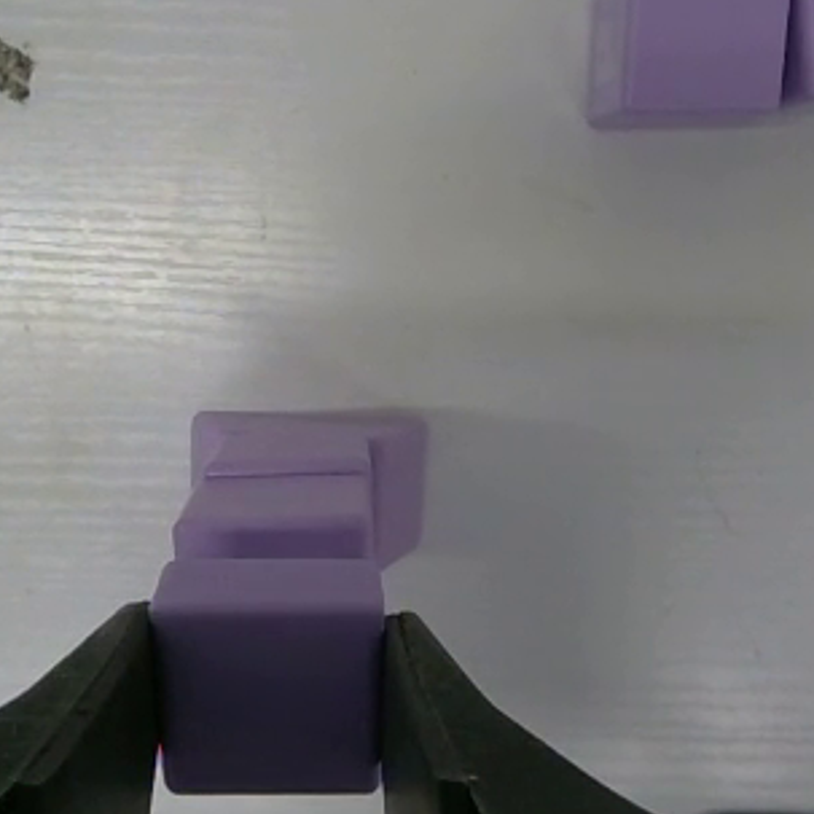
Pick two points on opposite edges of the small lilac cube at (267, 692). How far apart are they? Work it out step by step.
Real size ≈ 3.1 cm
Edge pixels: (267, 560), (267, 791)
Size in pixels = 791 - 560 = 231 px
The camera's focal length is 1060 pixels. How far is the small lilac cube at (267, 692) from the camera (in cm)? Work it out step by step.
Distance from the camera = focal length × real size / size in pixels = 1060 × 3.1 / 231 = 14.2 cm
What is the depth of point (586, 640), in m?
0.25
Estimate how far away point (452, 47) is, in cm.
22.0
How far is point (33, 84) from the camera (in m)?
0.22
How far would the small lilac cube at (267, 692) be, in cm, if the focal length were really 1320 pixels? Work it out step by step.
Distance from the camera = focal length × real size / size in pixels = 1320 × 3.1 / 231 = 17.7 cm
